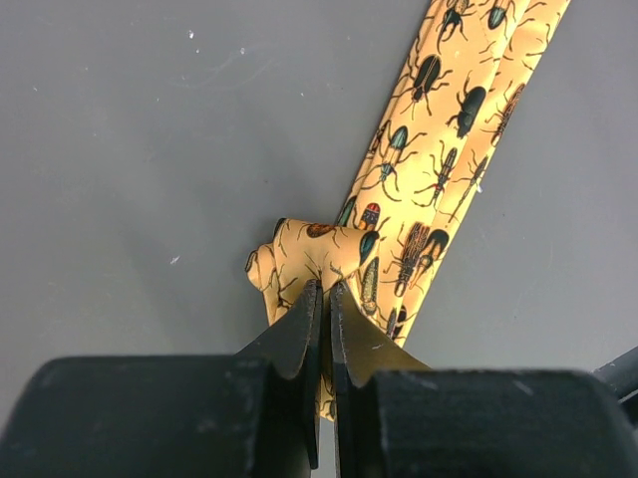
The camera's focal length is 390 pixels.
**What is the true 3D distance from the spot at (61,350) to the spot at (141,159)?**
Approximately 83 millimeters.

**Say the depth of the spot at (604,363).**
Somewhere near 207 millimeters.

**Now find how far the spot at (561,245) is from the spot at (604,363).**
My estimate is 71 millimeters.

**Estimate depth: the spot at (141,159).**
The depth is 157 millimeters.

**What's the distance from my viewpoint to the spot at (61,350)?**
154 millimeters, roughly.

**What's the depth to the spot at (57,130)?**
It's roughly 150 millimeters from the lens.

